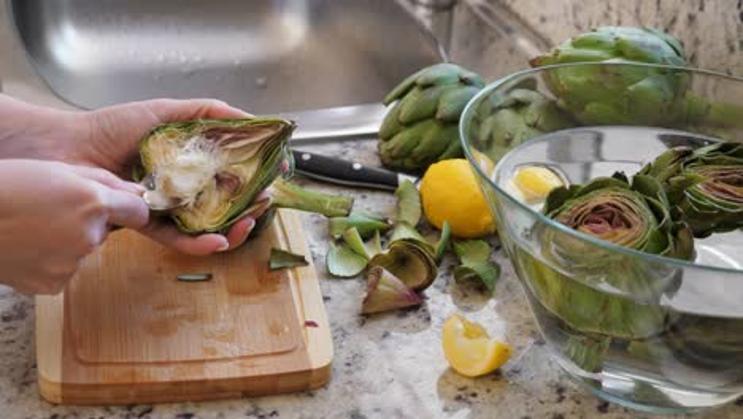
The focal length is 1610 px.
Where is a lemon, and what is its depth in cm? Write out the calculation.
Pixel: (456, 199)
Opposite edges: (432, 165), (481, 235)
Apparent size = √((481 − 432)² + (235 − 165)²) = 85 px
Physical size ≈ 7.0 cm
Distance = focal length × physical size / apparent size = 1610 × 7.0 / 85 = 132.6 cm
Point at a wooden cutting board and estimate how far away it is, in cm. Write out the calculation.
Pixel: (183, 324)
Opposite edges: (37, 340), (323, 308)
Apparent size = √((323 − 37)² + (340 − 308)²) = 288 px
Physical size ≈ 20.8 cm
Distance = focal length × physical size / apparent size = 1610 × 20.8 / 288 = 116.3 cm
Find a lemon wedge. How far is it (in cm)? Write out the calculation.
Pixel: (472, 348)
Opposite edges: (443, 329), (499, 365)
Apparent size = √((499 − 443)² + (365 − 329)²) = 67 px
Physical size ≈ 4.8 cm
Distance = focal length × physical size / apparent size = 1610 × 4.8 / 67 = 115.3 cm
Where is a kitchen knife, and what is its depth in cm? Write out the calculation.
Pixel: (346, 172)
Opposite edges: (294, 162), (415, 181)
Apparent size = √((415 − 294)² + (181 − 162)²) = 122 px
Physical size ≈ 10.6 cm
Distance = focal length × physical size / apparent size = 1610 × 10.6 / 122 = 139.9 cm
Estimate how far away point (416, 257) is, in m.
1.249
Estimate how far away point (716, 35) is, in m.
1.359
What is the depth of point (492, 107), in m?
1.257
